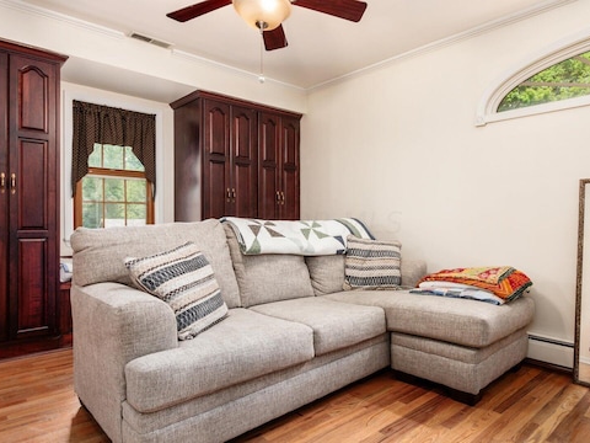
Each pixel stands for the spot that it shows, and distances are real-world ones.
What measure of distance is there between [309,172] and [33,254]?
9.16 ft

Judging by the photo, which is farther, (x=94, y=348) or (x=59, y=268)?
(x=59, y=268)

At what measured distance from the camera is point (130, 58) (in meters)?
3.53

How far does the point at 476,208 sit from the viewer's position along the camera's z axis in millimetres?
3099

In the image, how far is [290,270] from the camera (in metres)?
2.85

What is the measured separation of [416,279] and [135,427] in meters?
2.25

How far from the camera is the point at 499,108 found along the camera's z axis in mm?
3036

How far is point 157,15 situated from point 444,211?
276cm

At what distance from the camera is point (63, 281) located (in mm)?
3462

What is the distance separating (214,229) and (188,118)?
2.13m

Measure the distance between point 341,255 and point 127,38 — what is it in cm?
257

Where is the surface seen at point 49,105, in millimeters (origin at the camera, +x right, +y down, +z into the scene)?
(-1875, -894, 3204)

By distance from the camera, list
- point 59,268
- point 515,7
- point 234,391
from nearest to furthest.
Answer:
point 234,391 < point 515,7 < point 59,268

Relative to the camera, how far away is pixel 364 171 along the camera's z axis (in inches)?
160

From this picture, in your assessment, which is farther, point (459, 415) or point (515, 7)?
point (515, 7)

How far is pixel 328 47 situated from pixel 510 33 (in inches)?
58.8

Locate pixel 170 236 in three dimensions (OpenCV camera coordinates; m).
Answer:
(-0.73, 0.09, 2.39)

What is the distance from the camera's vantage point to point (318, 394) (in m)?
2.12

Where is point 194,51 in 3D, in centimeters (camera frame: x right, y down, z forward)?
(-93, -159, 379)

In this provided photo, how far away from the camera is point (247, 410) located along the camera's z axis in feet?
5.97

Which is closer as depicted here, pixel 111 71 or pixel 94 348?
pixel 94 348

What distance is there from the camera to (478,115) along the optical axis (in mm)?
3058

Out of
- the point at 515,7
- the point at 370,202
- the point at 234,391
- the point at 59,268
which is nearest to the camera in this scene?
the point at 234,391
